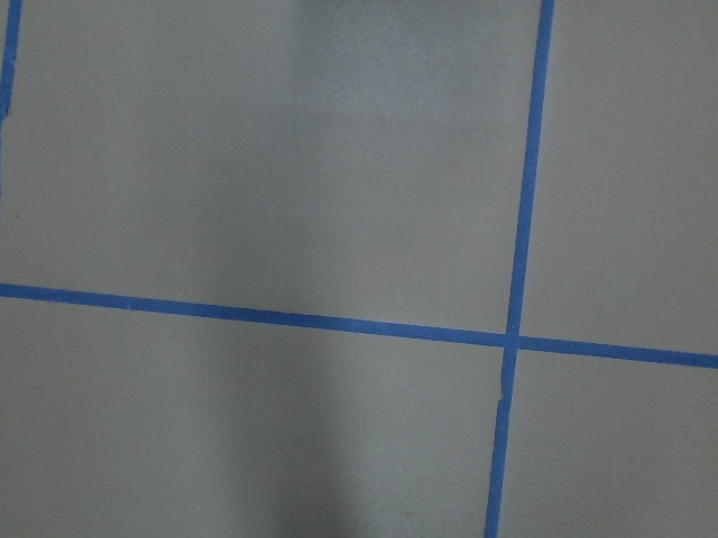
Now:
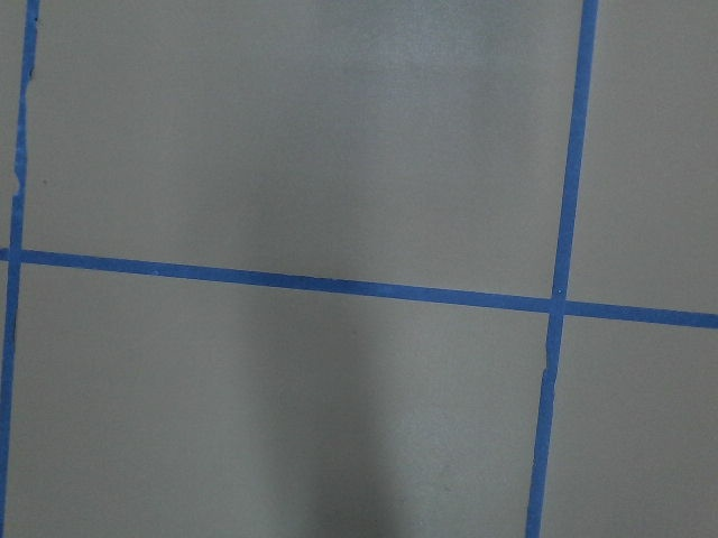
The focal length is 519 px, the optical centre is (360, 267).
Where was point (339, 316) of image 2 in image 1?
[308, 350]
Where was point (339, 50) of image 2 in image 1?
[311, 100]
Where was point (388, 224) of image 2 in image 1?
[355, 263]
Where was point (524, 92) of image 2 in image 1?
[481, 144]
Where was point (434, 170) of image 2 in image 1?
[399, 213]
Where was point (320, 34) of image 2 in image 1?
[293, 83]
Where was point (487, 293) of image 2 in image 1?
[447, 328]
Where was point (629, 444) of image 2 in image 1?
[576, 469]
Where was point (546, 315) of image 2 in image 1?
[501, 349]
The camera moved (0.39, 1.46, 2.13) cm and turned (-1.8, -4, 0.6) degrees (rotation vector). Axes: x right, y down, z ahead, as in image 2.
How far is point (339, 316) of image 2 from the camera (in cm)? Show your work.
Match in image 1: (308, 350)
Lens distortion: small
Without the rotation = (308, 350) rotated by (1.8, 4, -0.6) degrees = (345, 333)
Parallax in y = 333 - 316 = 17 px
Pixels from centre = 333 - 267 = 66 px
Depth = (focal length * move down - pixels from centre * move ahead) / parallax = (519 * 1.46 - 66 * 2.13) / 17 = (757.74 - 140.58) / 17 = 617.16 / 17 = 36.3 cm
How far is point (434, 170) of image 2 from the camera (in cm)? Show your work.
Match in image 1: (399, 213)
Lens distortion: small
Without the rotation = (399, 213) rotated by (1.8, 4, -0.6) degrees = (435, 195)
Parallax in y = 195 - 170 = 25 px
Pixels from centre = 195 - 267 = -72 px
Depth = (focal length * move down - pixels from centre * move ahead) / parallax = (519 * 1.46 - (-72) * 2.13) / 25 = (757.74 - (-153.36)) / 25 = 911.1 / 25 = 36.4 cm
